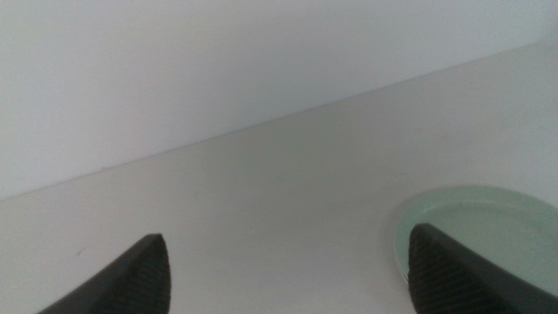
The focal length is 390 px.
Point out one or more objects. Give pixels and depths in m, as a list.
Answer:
- green bowl [497, 217]: 0.446 m

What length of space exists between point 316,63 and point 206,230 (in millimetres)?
324

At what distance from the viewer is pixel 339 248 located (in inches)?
17.56

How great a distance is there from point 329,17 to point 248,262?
1.260ft

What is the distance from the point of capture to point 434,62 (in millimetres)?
734

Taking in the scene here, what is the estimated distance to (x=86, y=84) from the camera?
0.53m

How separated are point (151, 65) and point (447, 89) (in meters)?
0.51

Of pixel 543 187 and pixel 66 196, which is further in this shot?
pixel 66 196

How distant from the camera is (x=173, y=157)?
0.62 m

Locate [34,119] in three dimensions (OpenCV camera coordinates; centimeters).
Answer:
(-32.3, -5.0, 52.5)

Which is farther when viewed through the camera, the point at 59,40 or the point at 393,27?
the point at 393,27

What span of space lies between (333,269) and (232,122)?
31.4cm

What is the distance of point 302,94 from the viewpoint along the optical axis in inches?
26.10

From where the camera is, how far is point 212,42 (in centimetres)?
55.9

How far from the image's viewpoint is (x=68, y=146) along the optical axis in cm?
56.3

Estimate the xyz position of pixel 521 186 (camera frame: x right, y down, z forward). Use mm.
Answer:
(307, 37, 501)

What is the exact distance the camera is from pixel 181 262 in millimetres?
448

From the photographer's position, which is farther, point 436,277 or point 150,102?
point 150,102
